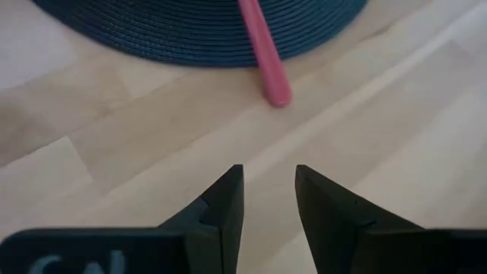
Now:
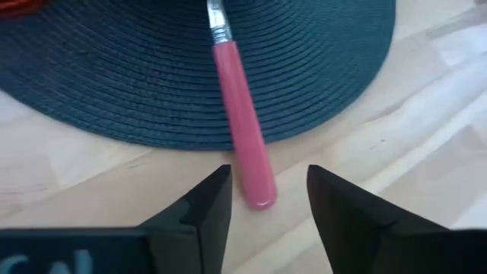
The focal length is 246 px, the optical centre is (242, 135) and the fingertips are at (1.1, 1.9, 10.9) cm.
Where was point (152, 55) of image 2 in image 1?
out of view
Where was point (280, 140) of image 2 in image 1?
[289, 57]
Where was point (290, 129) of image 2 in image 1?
[296, 48]
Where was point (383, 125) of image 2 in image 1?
[375, 43]
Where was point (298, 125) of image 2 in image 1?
[302, 45]
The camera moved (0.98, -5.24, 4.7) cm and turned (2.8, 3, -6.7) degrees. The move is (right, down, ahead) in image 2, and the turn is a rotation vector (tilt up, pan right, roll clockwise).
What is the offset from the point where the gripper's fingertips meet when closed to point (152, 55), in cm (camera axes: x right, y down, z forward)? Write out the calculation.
Same point in image 1: out of view, so can't triangulate
Depth ≈ 14.5 cm
Right of the camera = (x − centre x) × depth / focal length = (152 − 242) × 14.5 / 246 = -5.3 cm
Down from the camera = (y − centre y) × depth / focal length = (55 − 135) × 14.5 / 246 = -4.7 cm
Offset = (right, down, depth) − fingertips = (-5.3, -4.7, 14.5) − (1.1, 1.9, 10.9) = (-6.4, -6.6, 3.6) cm
Would the fingertips close on that exact spot? no
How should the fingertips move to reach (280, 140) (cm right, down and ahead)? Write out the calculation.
Same point in image 1: (289, 57)
Lens distortion: small
Corrected for the turn = (289, 57) rotated by (-2.8, -3, 6.7) degrees = (283, 76)
Disparity in y = 76 − 140 = -64 px
Pixels from centre = 76 − 135 = -59 px
Depth = (focal length × move down − pixels from centre × move ahead) / disparity = (246 × (-5.24) − (-59) × 4.7) / (-64) = (-1289.04 − (-277.3)) / (-64) = -1011.74 / (-64) = 15.8 cm
Right of the camera = (x − centre x) × depth / focal length = (280 − 242) × 15.8 / 246 = 2.4 cm
Down from the camera = (y − centre y) × depth / focal length = (140 − 135) × 15.8 / 246 = 0.3 cm
Offset = (right, down, depth) − fingertips = (2.4, 0.3, 15.8) − (1.1, 1.9, 10.9) = (1.3, -1.6, 4.9) cm
Would the fingertips close on that exact spot? no
